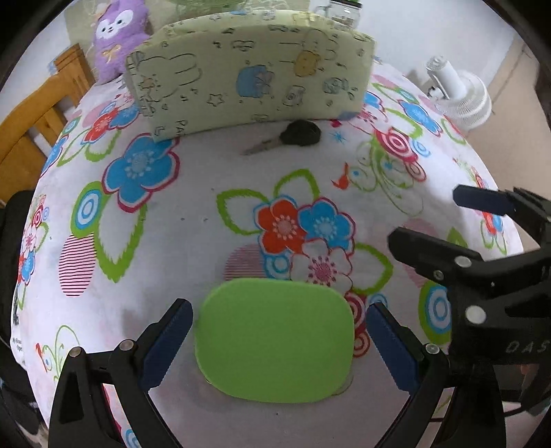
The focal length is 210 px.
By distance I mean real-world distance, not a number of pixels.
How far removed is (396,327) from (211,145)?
0.184 meters

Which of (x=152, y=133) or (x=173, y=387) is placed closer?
(x=173, y=387)

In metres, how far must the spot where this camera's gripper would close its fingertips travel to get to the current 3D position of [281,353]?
0.038

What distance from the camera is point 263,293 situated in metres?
0.116

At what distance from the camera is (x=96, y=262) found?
12.0 centimetres

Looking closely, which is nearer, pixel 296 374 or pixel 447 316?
pixel 296 374

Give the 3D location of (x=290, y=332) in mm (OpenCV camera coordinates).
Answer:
(7, 51, 110)

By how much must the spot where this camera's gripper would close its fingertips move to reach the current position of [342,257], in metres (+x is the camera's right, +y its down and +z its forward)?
(0.043, -0.024, 0.005)

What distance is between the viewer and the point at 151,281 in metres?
0.120

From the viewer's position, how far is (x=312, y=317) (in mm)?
113

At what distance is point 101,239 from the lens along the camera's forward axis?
0.126 metres

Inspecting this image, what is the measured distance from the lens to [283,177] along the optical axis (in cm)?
15.6

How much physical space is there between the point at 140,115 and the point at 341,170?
24.0 cm

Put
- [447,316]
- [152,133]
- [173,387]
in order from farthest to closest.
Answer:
[152,133] → [447,316] → [173,387]

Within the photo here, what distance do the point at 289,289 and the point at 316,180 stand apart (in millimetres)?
88

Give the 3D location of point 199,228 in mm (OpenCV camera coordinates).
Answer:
(-52, -8, 136)

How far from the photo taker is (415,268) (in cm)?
8.4

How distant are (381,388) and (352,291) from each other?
7.4 centimetres

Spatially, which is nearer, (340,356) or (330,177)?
(340,356)

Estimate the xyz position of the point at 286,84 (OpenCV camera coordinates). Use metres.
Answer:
(0.007, -0.126, 0.137)

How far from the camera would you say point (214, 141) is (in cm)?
16.6

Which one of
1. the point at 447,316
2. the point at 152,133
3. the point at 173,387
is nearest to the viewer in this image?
the point at 173,387

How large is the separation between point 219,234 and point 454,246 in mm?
133

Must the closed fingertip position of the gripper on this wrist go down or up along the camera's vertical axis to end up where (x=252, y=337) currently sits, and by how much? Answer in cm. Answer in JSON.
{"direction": "down", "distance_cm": 1.8}

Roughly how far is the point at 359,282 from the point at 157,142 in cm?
21.0

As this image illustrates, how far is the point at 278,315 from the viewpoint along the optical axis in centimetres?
11.3

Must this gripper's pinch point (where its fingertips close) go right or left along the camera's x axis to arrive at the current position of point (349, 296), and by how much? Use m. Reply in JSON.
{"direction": "right", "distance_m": 0.046}
